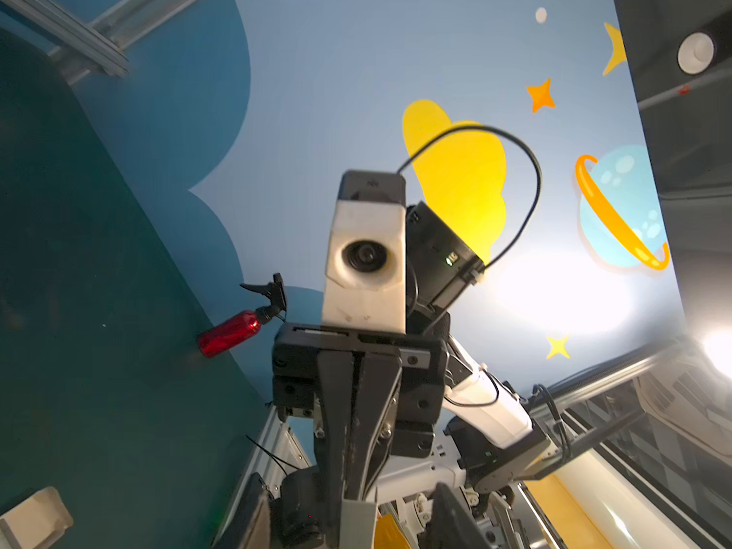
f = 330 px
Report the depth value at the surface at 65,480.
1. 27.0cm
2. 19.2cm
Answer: 1
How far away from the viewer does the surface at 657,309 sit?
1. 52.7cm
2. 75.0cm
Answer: 2
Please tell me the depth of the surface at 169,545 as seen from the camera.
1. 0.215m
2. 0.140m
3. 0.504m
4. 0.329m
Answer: 4
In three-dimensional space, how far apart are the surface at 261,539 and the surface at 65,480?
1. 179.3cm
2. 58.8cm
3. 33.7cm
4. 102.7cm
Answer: 3
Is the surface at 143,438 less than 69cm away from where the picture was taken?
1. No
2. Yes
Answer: 2
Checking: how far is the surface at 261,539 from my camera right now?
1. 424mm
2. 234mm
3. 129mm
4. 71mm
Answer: 4
